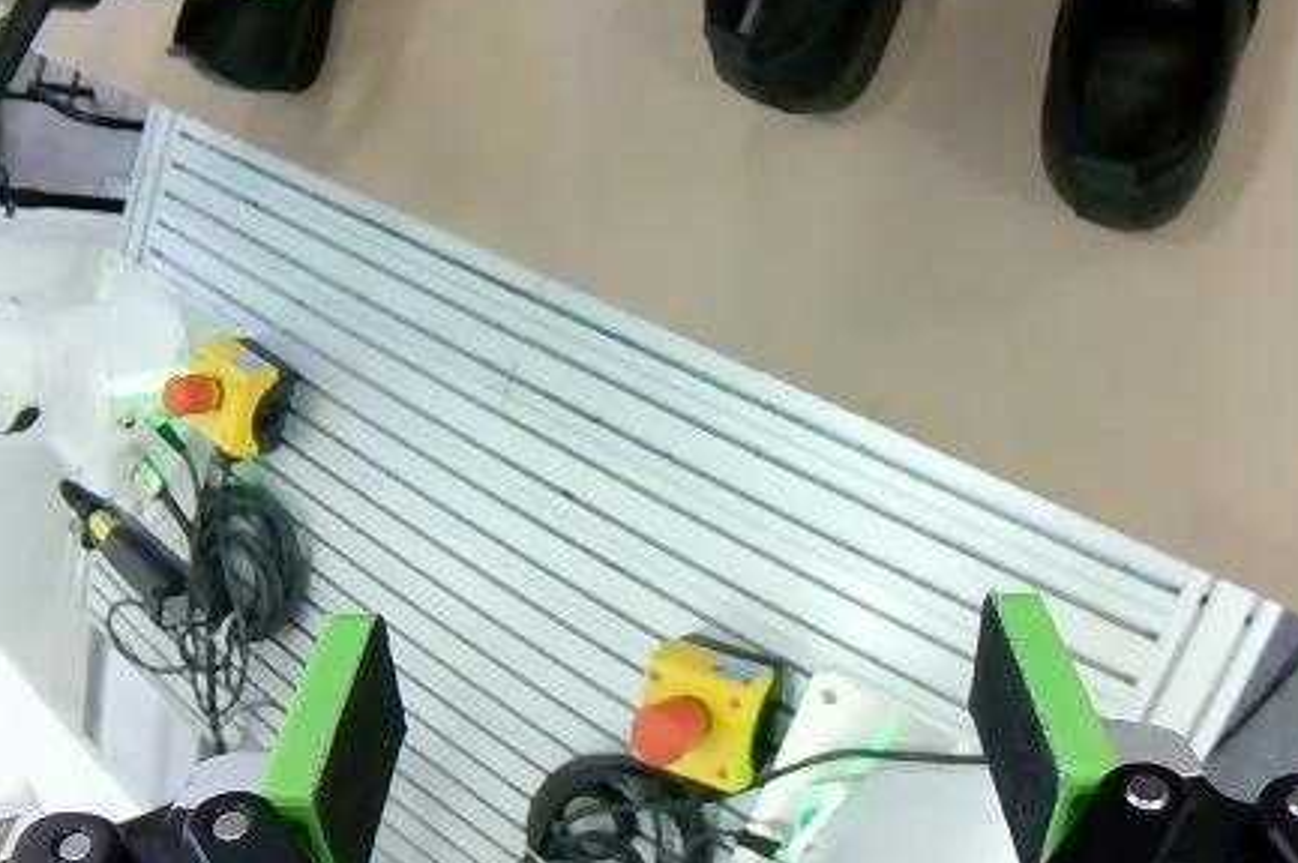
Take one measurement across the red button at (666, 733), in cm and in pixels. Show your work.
Actual span ≈ 4.7 cm
Opposite edges: (633, 743), (708, 721)
Apparent span = √((708 - 633)² + (743 - 721)²) = 78 px
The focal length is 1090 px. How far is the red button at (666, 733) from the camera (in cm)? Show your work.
Depth = focal length · actual span / apparent span = 1090 · 4.7 / 78 = 65.7 cm
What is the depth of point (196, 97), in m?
0.760
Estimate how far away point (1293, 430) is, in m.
0.419
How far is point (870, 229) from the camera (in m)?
0.513
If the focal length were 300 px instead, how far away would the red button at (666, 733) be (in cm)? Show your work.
Depth = focal length · actual span / apparent span = 300 · 4.7 / 78 = 18.1 cm
